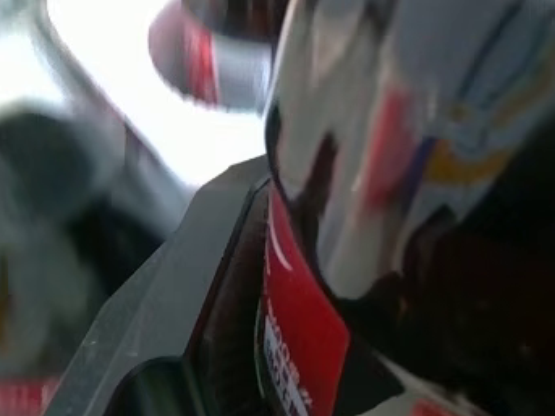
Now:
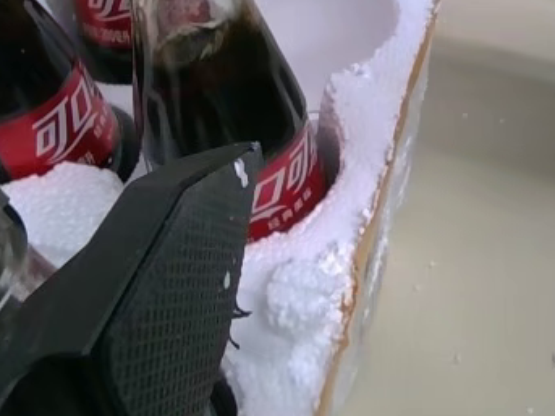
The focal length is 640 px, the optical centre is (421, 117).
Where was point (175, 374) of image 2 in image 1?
on the gripper
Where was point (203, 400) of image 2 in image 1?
on the gripper
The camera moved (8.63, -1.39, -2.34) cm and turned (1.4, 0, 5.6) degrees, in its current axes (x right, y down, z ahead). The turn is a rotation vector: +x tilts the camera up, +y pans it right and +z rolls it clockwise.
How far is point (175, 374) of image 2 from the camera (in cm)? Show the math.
In image 1: it moves with the camera, so can't triangulate
Depth by eye ≈ 7.0 cm
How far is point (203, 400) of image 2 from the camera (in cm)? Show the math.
In image 1: it moves with the camera, so can't triangulate
Depth by eye ≈ 7.7 cm
